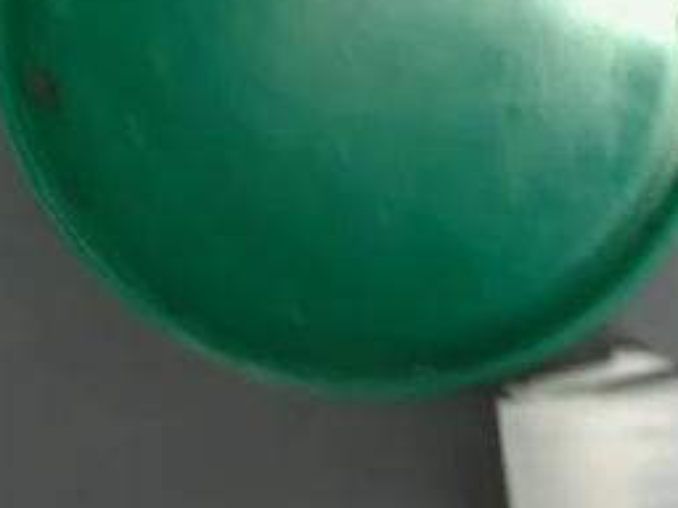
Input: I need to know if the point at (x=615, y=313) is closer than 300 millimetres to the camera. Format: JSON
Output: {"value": true}
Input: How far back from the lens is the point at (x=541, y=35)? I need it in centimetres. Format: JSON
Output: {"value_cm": 19.3}
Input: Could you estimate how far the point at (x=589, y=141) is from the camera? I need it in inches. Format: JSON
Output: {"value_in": 7.6}
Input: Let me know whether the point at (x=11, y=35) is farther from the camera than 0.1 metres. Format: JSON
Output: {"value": true}
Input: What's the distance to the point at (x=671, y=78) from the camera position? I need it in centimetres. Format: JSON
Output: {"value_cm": 19.1}
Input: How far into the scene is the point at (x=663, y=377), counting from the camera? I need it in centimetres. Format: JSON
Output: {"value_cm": 19.5}
